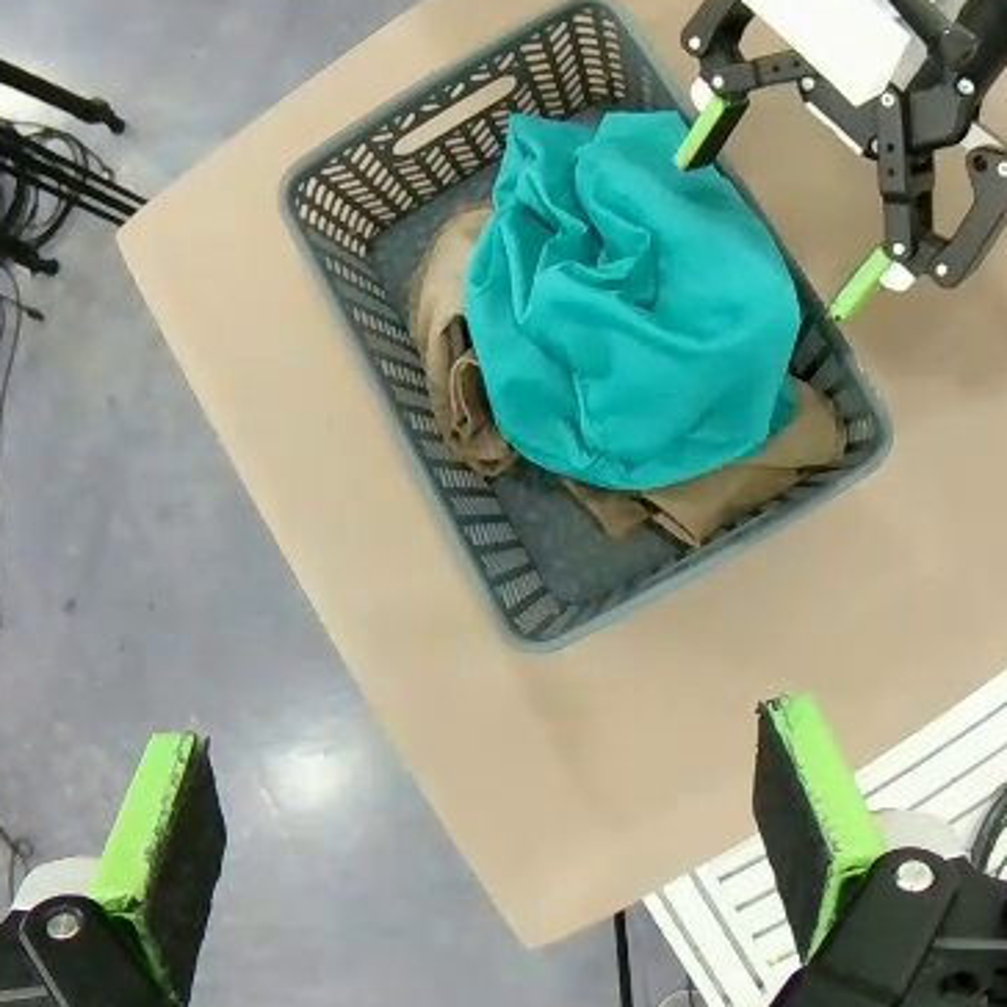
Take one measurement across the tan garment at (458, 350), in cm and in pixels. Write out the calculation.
True size ≈ 14.1 cm
Edges: (445, 221), (471, 466)
Size in the image = √((471 - 445)² + (466 - 221)²) = 246 px
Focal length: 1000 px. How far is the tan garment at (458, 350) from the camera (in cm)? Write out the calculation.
Distance from the camera = focal length · true size / size in the image = 1000 · 14.1 / 246 = 57.3 cm
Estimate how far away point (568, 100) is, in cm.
62.1
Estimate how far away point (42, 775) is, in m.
1.68
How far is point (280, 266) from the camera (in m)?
0.69
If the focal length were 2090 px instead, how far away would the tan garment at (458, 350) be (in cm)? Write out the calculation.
Distance from the camera = focal length · true size / size in the image = 2090 · 14.1 / 246 = 119.8 cm
